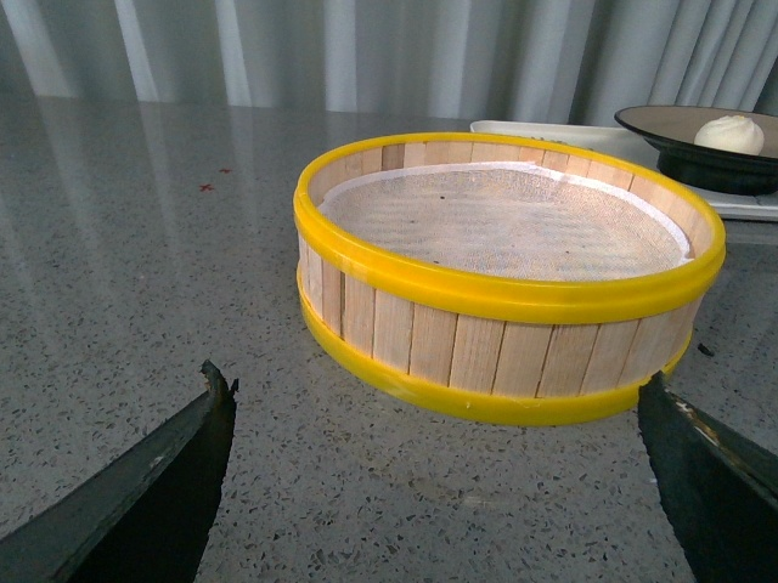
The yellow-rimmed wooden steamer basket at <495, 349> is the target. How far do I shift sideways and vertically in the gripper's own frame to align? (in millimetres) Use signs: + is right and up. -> 32, -39
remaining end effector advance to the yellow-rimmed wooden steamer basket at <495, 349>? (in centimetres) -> 7.2
